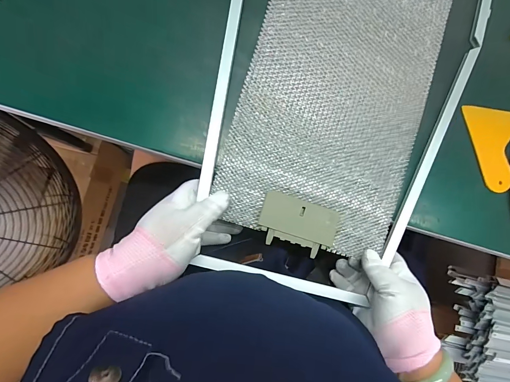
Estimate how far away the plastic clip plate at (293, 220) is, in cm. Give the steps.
Edge pixels: (259, 213), (335, 236)
Real size ~ 8.7 cm
Size in pixels = sqrt((335 - 259)**2 + (236 - 213)**2) = 79 px
Focal length ~ 300 px
Depth = focal length * real size / size in pixels = 300 * 8.7 / 79 = 33.0 cm
